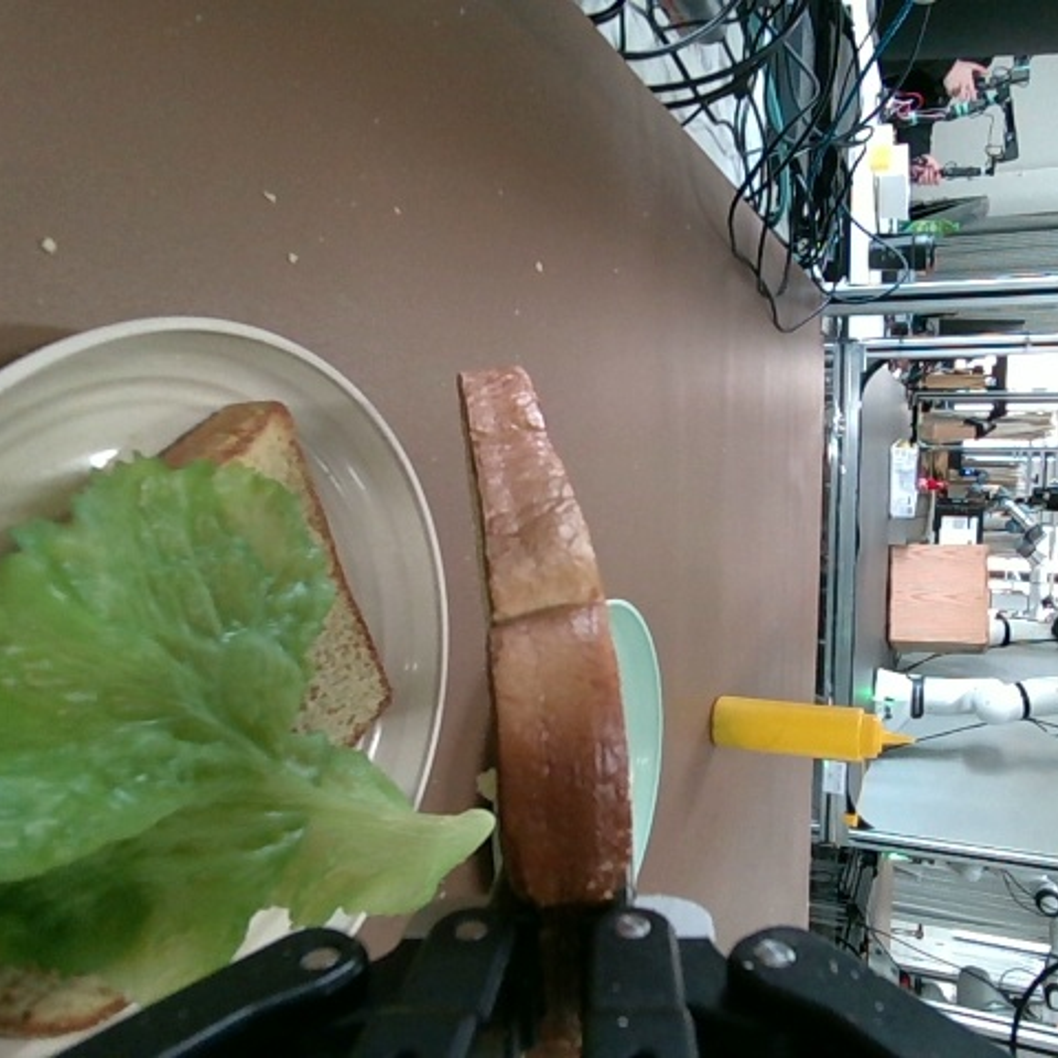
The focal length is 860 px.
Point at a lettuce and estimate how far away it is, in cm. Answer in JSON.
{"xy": [122, 730], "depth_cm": 17.1}
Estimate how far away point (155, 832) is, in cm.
18.3
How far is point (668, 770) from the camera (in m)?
0.70
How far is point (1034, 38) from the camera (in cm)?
93.0
